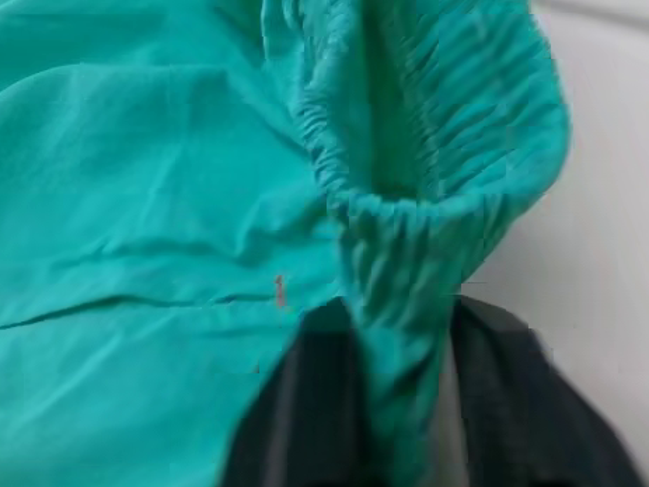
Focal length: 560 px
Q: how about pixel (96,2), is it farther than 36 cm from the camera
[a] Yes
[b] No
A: [b]
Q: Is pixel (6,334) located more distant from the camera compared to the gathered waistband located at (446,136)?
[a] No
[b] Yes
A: [b]
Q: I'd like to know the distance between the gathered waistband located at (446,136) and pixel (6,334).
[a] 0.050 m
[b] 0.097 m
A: [b]
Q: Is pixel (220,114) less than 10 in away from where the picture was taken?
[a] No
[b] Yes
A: [b]
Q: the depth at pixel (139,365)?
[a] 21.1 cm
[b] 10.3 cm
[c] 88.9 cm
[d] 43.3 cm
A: [b]
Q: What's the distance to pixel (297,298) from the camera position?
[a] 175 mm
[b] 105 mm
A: [b]
